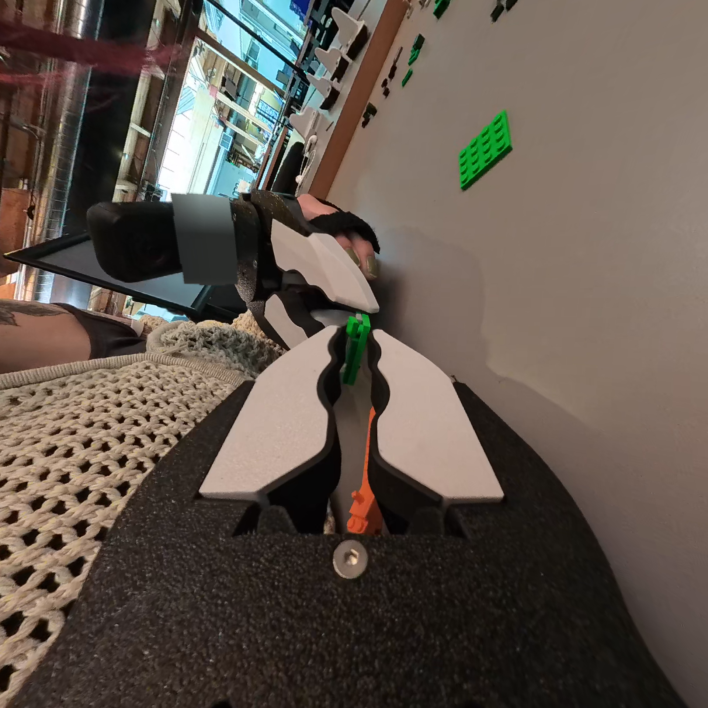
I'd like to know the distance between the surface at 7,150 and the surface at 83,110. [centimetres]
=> 94.2 centimetres
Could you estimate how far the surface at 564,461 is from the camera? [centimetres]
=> 9.7 centimetres
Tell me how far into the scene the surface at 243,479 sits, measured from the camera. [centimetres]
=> 6.5 centimetres
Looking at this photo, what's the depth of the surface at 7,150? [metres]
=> 3.300 metres
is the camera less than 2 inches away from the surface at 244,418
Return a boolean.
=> false
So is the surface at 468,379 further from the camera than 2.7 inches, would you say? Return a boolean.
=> true
